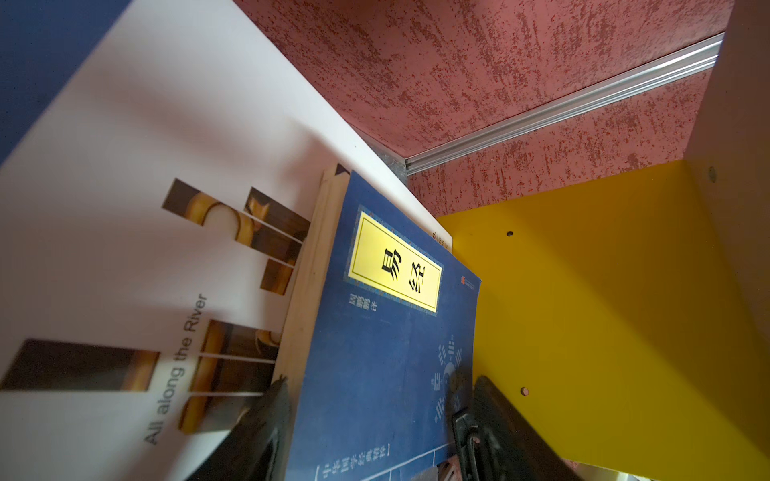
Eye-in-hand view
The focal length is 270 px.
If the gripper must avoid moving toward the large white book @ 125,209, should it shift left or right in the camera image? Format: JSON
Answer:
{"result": "right"}
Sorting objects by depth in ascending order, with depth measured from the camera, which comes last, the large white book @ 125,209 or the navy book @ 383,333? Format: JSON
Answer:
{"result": "the navy book"}
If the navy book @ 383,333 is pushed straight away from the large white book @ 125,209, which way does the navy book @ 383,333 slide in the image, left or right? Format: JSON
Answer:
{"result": "right"}
